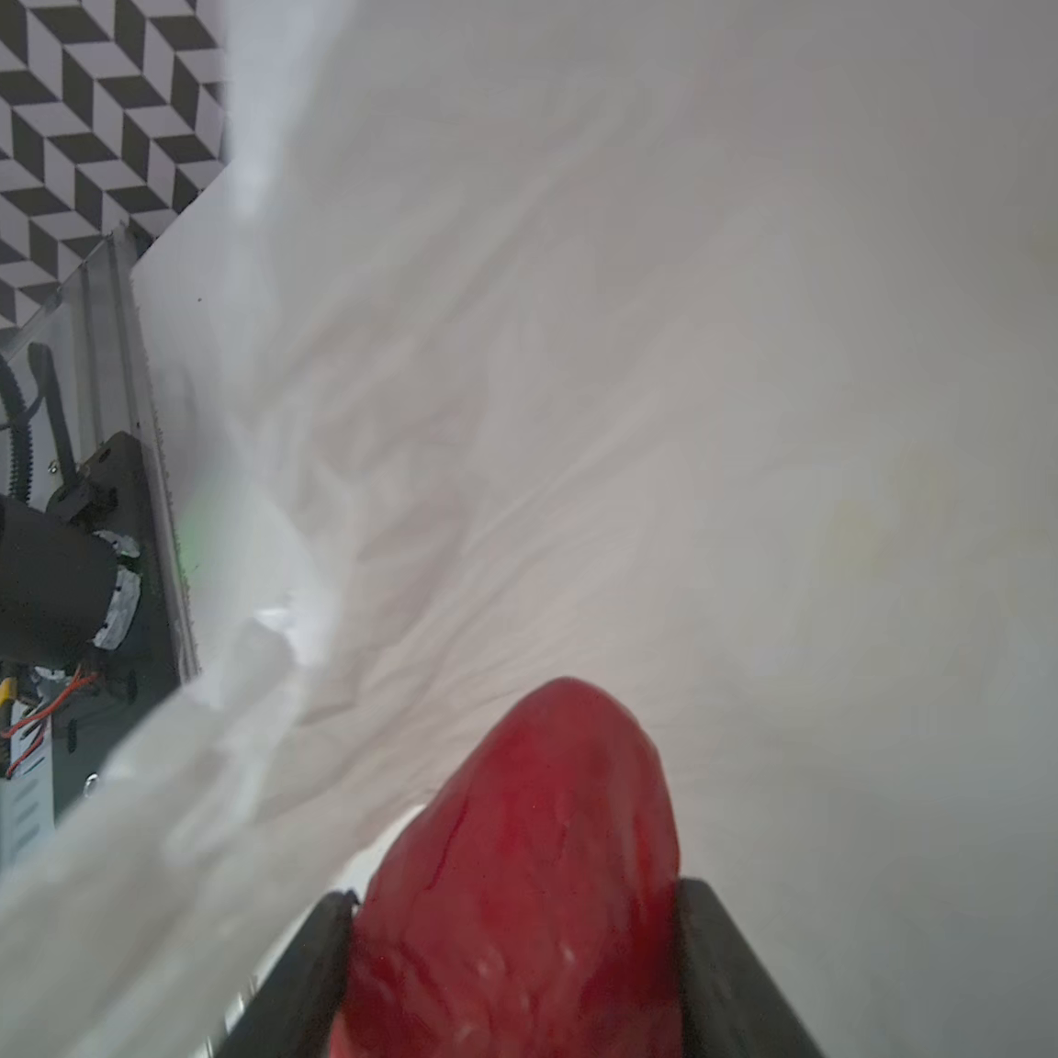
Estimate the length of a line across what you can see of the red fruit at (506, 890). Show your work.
Actual span ≈ 4.1 cm
Opposite edges: (369, 890), (675, 890)
Span in the image = 675 − 369 = 306 px
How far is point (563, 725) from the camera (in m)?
0.092
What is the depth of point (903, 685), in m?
0.143
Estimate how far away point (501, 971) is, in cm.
7.2
